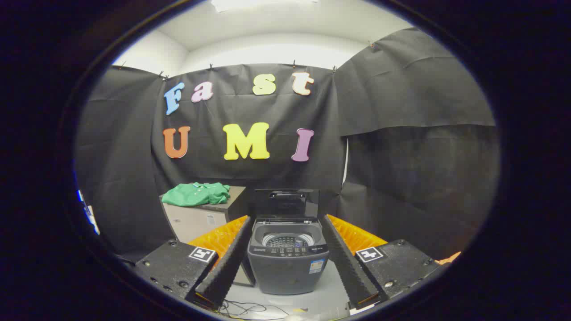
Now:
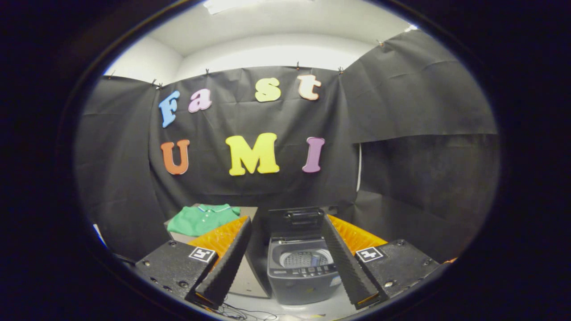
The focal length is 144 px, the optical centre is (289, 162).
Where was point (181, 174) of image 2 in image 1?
[180, 157]
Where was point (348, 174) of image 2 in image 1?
[334, 165]
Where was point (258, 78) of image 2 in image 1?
[257, 73]
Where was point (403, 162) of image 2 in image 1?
[385, 154]
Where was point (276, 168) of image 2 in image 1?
[267, 155]
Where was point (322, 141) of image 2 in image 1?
[311, 132]
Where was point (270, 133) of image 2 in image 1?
[263, 123]
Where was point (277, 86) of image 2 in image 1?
[273, 82]
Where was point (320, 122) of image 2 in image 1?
[311, 116]
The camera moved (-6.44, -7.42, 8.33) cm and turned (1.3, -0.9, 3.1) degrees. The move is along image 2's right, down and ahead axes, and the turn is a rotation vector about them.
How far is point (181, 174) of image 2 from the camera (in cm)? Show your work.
Same point in image 1: (180, 157)
Lens distortion: too large to triangulate
Depth by eye: about 92.2 cm
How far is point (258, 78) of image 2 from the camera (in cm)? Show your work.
Same point in image 1: (257, 73)
Lens distortion: too large to triangulate
Depth by eye: about 92.0 cm
